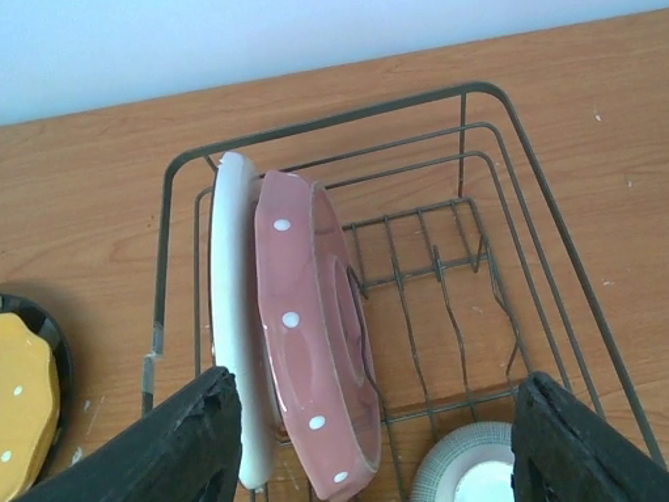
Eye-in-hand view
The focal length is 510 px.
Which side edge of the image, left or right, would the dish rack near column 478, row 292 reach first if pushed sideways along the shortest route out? right
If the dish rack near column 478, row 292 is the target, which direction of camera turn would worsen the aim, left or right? left
